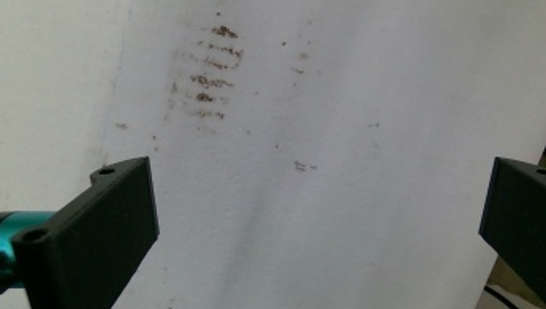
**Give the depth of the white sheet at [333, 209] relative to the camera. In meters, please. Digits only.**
0.24

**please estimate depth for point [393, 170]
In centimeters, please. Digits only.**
24

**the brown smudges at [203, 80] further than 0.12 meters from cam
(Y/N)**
Y

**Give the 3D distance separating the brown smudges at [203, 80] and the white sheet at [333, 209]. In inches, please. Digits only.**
5

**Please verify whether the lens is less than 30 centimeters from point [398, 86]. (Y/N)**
Y

